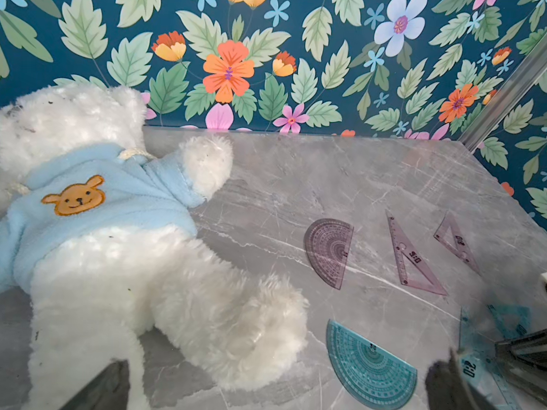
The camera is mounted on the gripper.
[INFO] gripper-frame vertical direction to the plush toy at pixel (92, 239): down
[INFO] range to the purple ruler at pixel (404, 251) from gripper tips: 381 millimetres
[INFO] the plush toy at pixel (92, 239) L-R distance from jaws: left by 129 millimetres
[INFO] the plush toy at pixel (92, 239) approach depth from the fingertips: 120 millimetres
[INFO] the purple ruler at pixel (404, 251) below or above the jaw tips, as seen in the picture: above
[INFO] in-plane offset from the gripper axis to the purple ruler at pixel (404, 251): right by 162 millimetres; down by 175 millimetres
